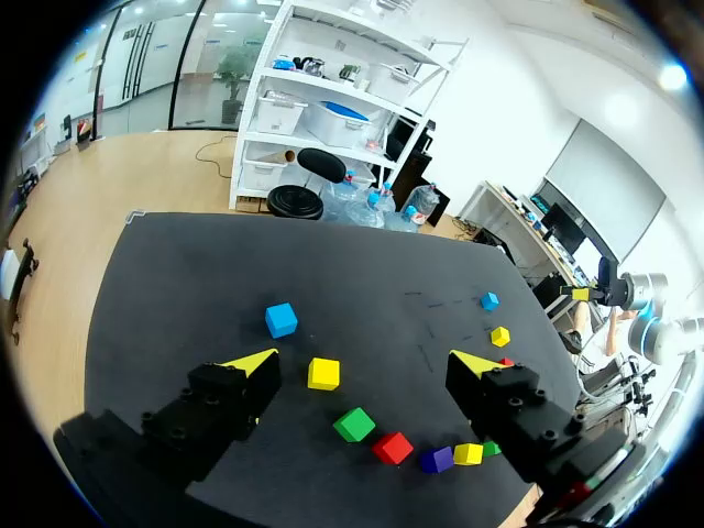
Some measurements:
1. Check whether the distance from the camera to pixel <343, 95> is below 300 cm.
yep
2. Estimate how far from the lens pixel <296, 386> is. (in centimetres)
23.8
3. Estimate depth: pixel <461, 99>. (in centimetres)
173.1
4. What distance separates pixel <296, 386> from pixel <461, 99> in centimetres?
261.8
5. depth check: pixel <297, 409> vs pixel <421, 416>, which is farther
pixel <421, 416>
